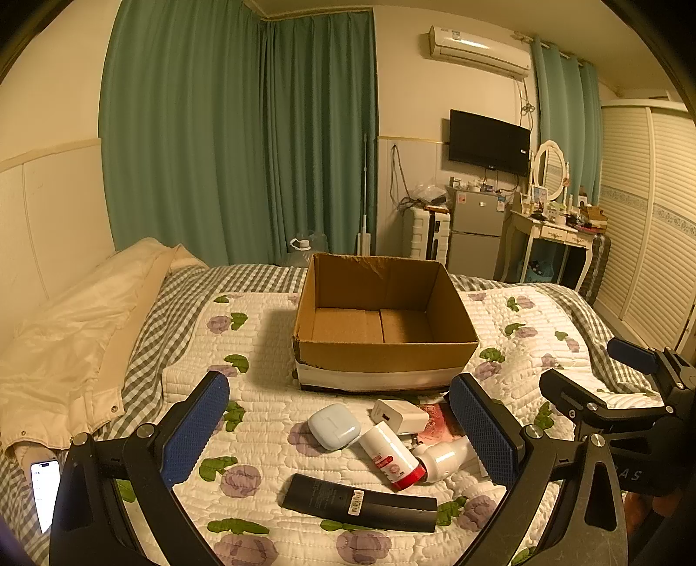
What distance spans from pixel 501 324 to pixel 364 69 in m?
2.215

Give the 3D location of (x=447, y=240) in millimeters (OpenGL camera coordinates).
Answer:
(748, 392, -1697)

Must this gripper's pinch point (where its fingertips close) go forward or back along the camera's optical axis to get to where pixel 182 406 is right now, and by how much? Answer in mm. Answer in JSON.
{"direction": "back", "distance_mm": 52}

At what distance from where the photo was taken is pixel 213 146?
49.17 inches

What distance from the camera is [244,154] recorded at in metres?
1.607

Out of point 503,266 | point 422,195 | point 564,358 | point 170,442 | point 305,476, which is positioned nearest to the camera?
point 170,442

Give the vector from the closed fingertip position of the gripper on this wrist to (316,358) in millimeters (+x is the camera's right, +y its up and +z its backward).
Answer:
(-23, -31, -157)

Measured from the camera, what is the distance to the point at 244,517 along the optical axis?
0.575 ft

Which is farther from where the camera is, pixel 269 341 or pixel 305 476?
pixel 269 341

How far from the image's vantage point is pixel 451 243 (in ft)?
5.622

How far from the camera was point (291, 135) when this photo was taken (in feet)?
6.301

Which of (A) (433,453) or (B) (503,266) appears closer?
(A) (433,453)

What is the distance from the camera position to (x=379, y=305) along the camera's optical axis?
0.476 m

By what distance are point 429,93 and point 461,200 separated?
96.1cm

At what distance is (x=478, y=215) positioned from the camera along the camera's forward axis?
1605 mm

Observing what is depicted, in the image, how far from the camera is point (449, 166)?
180.0 centimetres

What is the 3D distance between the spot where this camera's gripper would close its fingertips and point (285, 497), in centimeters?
17.4

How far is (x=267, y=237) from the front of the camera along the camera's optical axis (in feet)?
7.267

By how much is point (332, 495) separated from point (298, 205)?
2.242 meters

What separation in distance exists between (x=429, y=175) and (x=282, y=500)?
2.172 meters

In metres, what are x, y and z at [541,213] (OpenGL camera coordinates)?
(1.476, 0.611, -1.452)

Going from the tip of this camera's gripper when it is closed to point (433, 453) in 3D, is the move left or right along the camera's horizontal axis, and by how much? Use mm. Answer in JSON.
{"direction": "right", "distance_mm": 103}

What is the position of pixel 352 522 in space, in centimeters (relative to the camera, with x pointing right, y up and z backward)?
(1.3, -20.6, -18.0)

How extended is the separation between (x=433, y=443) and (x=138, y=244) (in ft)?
3.103

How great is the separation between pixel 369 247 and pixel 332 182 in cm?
63.2

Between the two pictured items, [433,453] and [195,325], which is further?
[195,325]

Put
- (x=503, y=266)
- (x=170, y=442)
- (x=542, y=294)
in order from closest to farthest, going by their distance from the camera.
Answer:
1. (x=170, y=442)
2. (x=542, y=294)
3. (x=503, y=266)
